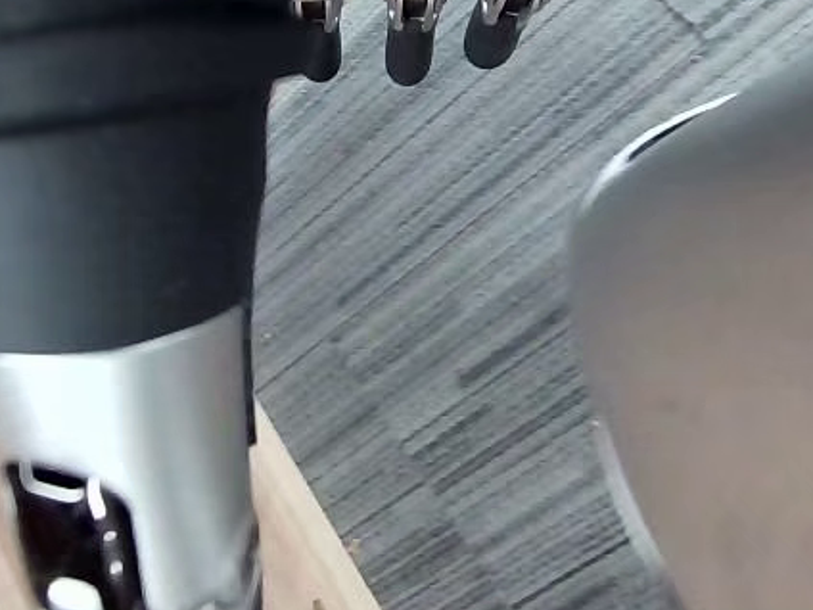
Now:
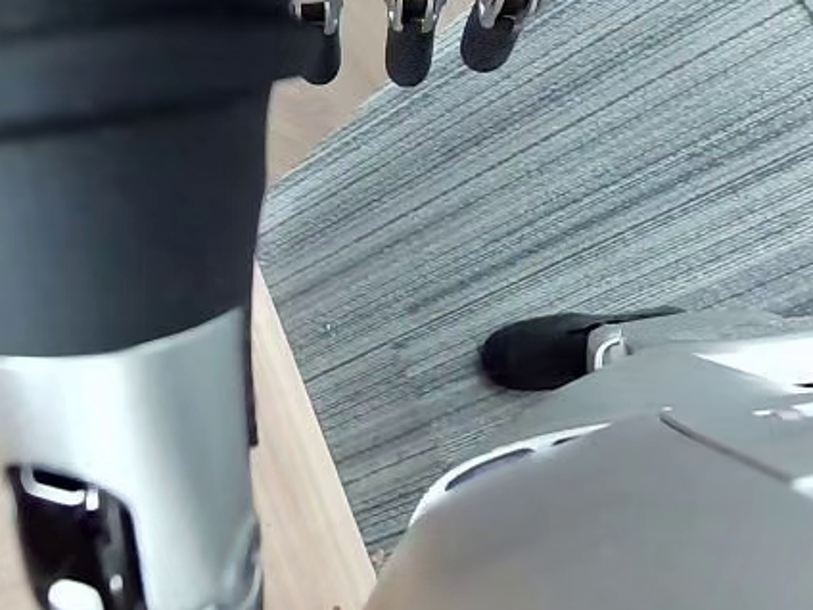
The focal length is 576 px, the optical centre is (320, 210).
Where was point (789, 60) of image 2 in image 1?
[621, 12]
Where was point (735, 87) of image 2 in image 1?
[581, 45]
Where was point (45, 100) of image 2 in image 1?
on the gripper
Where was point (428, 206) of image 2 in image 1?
[339, 203]
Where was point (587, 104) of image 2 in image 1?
[460, 83]
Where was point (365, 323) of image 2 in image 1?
[301, 324]
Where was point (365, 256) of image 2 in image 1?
[290, 261]
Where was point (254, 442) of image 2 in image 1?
on the gripper
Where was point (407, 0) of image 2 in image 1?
on the gripper
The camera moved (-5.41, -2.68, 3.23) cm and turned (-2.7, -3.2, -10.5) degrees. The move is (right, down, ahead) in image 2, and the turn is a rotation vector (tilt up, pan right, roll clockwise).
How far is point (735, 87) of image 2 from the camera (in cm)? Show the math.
Same point in image 1: (581, 45)
Lens distortion: small
Corrected for the turn = (581, 45) rotated by (2.7, 3.2, 10.5) degrees = (654, 66)
Disparity in x = 654 - 735 = -81 px
Pixels from centre = 654 - 320 = 334 px
Depth = (focal length × move right - pixels from centre × move ahead) / disparity = (576 × (-5.41) - 334 × 3.23) / (-81) = (-3116.16 - 1078.82) / (-81) = -4194.98 / (-81) = 51.8 cm
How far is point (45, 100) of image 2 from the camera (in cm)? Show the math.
Same point in image 1: it moves with the camera, so can't triangulate
Depth by eye ≈ 4.6 cm
